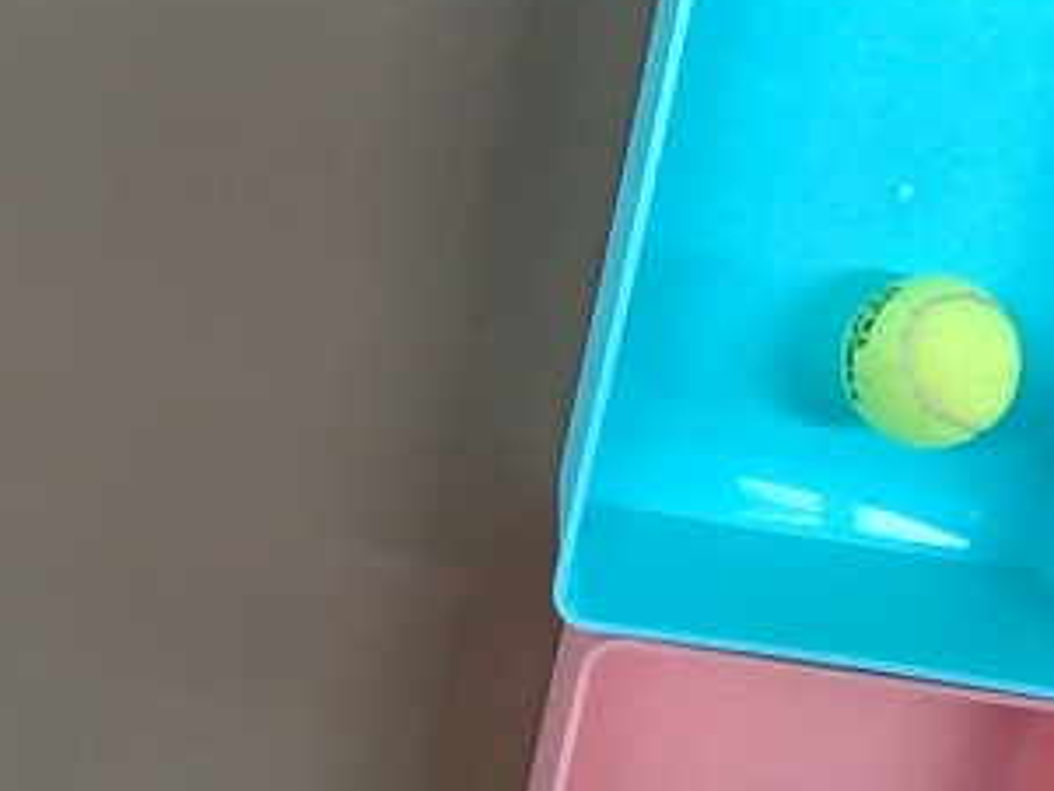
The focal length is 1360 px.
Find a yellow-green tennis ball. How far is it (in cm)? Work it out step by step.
Pixel: (926, 358)
Edge pixels: (845, 364), (1020, 364)
Apparent size = 1020 − 845 = 175 px
Real size ≈ 6.3 cm
Distance = focal length × real size / apparent size = 1360 × 6.3 / 175 = 49.0 cm
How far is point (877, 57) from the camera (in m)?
0.52
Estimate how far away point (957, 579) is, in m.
0.56
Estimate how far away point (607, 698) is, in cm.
59.7
